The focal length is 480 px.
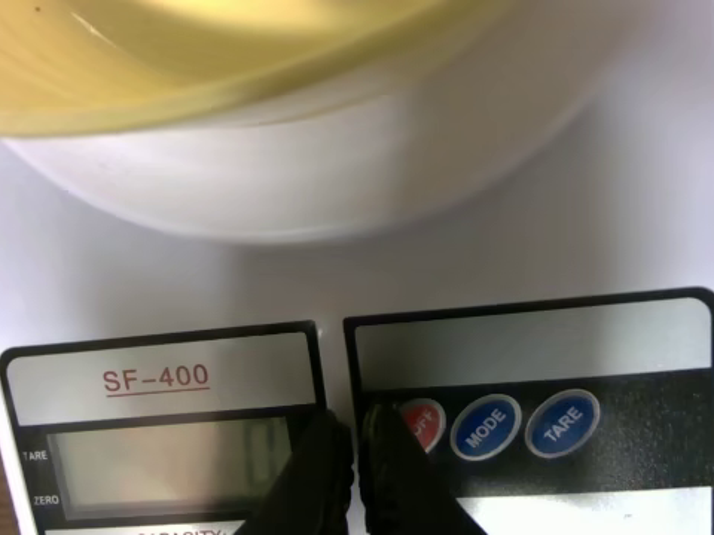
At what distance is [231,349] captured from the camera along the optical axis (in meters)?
0.095

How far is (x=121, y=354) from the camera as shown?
9.8 cm

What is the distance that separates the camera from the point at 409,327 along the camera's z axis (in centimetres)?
9.2

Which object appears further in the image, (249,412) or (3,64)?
(249,412)

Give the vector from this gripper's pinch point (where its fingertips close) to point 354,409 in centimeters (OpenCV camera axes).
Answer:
(0.0, -0.6, -0.1)

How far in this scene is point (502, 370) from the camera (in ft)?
0.299

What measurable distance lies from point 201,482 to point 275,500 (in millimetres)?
47

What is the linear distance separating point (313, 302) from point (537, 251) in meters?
0.043

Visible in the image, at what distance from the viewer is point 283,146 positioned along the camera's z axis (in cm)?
8.2

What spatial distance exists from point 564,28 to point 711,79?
0.028 m

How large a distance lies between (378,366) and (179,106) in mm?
58

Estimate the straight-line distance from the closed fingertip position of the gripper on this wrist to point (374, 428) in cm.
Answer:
1.3

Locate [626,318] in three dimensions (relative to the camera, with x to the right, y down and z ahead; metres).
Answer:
(0.049, 0.009, 0.088)

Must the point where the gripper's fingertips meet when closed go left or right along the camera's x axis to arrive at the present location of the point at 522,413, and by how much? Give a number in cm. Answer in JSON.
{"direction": "right", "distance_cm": 3.3}

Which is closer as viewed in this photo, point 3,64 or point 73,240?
point 3,64

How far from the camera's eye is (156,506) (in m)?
0.103

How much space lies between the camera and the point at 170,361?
97 millimetres

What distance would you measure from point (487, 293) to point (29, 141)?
84 mm

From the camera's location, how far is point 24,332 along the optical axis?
0.099 m

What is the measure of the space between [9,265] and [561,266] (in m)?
0.109

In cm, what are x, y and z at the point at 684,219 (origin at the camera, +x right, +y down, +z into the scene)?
(5.8, -0.9, 8.5)

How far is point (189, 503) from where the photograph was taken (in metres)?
0.102

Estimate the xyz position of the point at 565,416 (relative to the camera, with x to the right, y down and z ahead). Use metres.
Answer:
(0.040, 0.028, 0.091)
